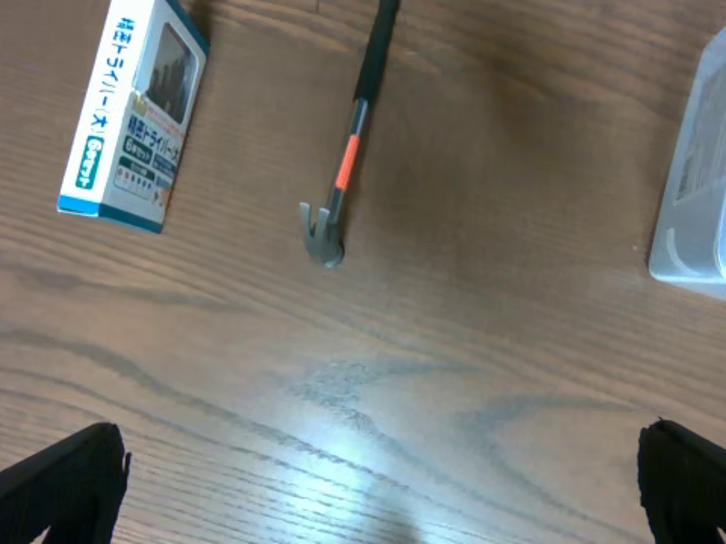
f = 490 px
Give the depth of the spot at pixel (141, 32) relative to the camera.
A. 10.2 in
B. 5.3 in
A
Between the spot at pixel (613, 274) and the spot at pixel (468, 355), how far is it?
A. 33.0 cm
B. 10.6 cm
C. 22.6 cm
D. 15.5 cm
B
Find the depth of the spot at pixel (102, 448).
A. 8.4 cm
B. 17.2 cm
A
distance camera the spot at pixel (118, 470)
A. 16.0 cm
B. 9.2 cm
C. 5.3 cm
B
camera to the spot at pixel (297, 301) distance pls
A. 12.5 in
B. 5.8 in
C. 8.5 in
A
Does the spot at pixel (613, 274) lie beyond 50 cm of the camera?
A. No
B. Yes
A
